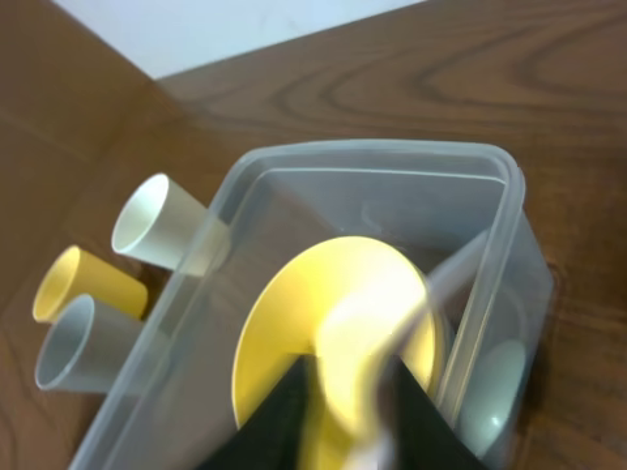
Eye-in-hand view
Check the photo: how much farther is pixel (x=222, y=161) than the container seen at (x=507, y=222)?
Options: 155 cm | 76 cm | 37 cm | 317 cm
37 cm
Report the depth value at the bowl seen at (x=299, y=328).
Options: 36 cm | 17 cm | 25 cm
25 cm
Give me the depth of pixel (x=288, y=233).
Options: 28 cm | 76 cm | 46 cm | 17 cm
28 cm
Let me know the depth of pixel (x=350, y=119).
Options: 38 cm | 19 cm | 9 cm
38 cm
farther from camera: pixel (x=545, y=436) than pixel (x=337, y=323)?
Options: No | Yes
No
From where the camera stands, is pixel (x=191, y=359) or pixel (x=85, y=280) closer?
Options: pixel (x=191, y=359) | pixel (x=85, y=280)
pixel (x=191, y=359)
